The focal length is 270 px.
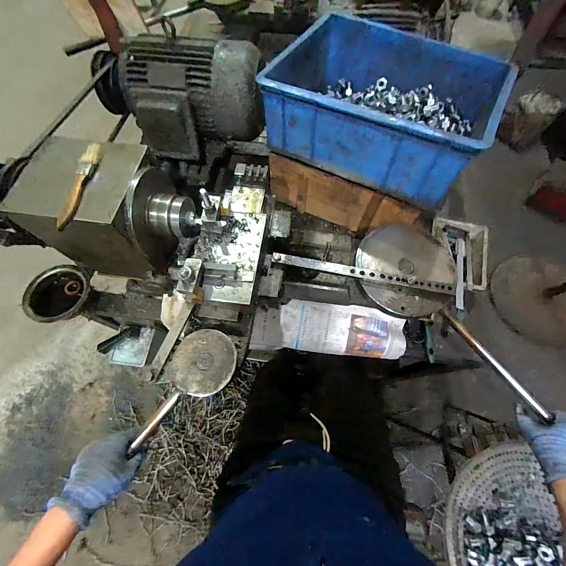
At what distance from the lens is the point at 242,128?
2.102 ft

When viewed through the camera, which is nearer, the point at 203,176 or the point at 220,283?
the point at 220,283

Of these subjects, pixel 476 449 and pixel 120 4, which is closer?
pixel 476 449

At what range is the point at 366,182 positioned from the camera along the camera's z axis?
1.808 feet

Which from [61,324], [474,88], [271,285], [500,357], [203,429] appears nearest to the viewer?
[271,285]

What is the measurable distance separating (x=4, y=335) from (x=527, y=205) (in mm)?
3296

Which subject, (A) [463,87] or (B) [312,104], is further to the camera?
(A) [463,87]

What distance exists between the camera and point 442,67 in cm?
58.0

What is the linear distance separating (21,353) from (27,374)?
31.6 cm

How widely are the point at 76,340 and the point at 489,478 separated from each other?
63.35 inches

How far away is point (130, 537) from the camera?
105.0 cm

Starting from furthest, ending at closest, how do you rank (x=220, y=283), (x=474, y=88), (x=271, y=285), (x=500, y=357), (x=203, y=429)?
(x=500, y=357)
(x=203, y=429)
(x=474, y=88)
(x=271, y=285)
(x=220, y=283)

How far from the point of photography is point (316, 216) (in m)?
0.725

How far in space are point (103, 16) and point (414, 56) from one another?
0.780m

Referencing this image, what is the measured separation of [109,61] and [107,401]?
1287 millimetres

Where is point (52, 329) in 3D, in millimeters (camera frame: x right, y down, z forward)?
(-1126, 229, 1336)

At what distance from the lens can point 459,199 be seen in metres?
0.764

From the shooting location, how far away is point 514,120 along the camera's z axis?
6.045 feet

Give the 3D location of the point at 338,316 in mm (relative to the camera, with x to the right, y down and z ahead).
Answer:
(120, 73, 587)

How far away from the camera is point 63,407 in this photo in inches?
49.52

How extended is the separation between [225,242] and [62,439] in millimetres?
1317

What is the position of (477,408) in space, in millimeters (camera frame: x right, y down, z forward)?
(688, 444, 967)

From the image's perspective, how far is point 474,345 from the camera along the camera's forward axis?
475mm
